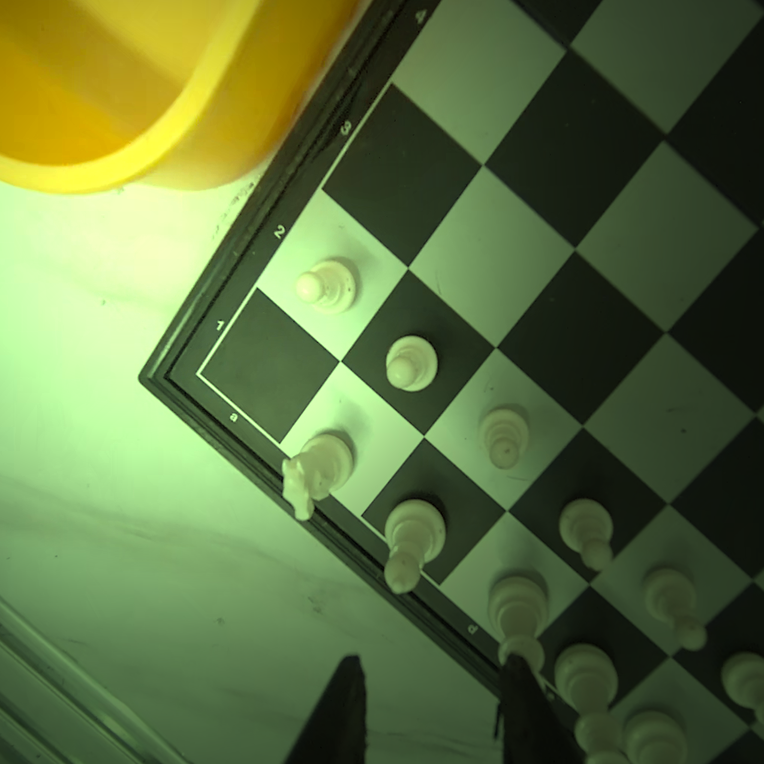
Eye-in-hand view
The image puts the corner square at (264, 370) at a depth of 16.8 centimetres.
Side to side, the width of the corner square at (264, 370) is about 3.5 centimetres.
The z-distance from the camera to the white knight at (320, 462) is 15.5 centimetres.
